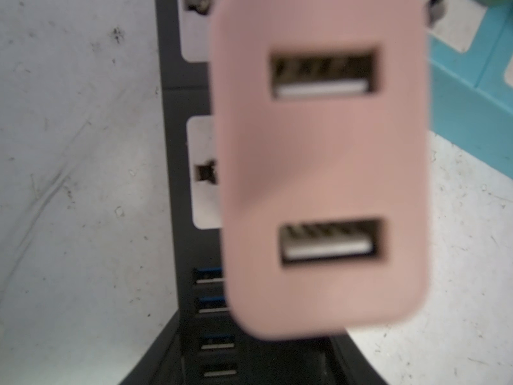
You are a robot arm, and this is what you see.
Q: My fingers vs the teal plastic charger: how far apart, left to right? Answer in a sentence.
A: The horizontal offset in the image from the tool tip to the teal plastic charger is 9.0cm to the right.
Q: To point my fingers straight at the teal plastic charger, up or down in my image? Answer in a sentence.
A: To point straight at the teal plastic charger, the robot's hand shifts in its camera picture up.
